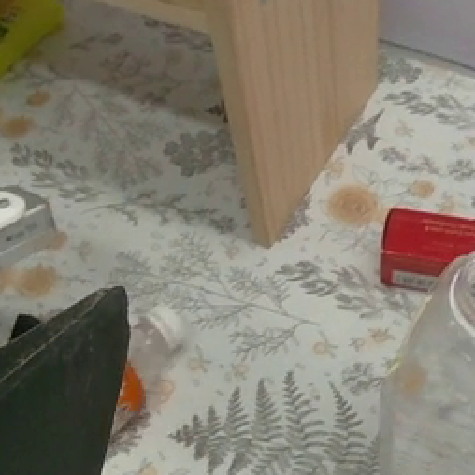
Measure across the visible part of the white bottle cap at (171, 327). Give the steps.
Real size ≈ 3.4 cm
Opposite edges: (152, 309), (186, 341)
Apparent size = √((186 − 152)² + (341 − 309)²) = 47 px
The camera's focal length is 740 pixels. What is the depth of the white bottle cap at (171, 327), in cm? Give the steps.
Depth = focal length × real size / apparent size = 740 × 3.4 / 47 = 53.5 cm
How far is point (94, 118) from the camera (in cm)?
66.6
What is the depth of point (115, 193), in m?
0.61
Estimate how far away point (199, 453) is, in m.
0.47
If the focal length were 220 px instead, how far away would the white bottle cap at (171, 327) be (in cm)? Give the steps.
Depth = focal length × real size / apparent size = 220 × 3.4 / 47 = 15.9 cm
